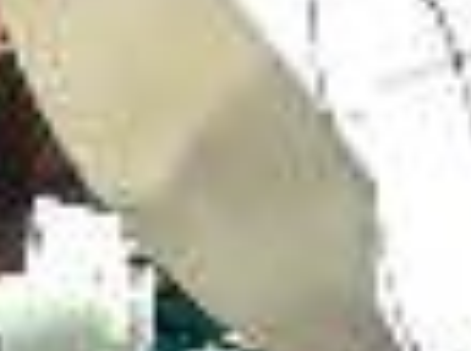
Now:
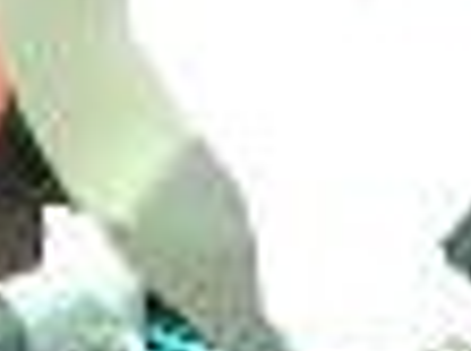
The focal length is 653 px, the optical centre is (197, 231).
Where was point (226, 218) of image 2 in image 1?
[305, 179]
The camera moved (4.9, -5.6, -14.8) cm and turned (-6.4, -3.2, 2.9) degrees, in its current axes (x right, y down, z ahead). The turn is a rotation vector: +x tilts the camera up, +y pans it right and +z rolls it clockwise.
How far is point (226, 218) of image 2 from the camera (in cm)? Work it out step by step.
In image 1: (305, 179)
Lens distortion: small
Corrected for the turn = (305, 179) rotated by (6.4, 3.2, -2.9) degrees = (340, 97)
Disparity in y = 97 − 218 = -121 px
Pixels from centre = 97 − 231 = -134 px
Depth = (focal length × move down − pixels from centre × move ahead) ÷ disparity = (653 × (-5.6) − (-134) × (-14.8)) ÷ (-121) = (-3656.8 − 1983.2) ÷ (-121) = -5640 ÷ (-121) = 46.6 cm
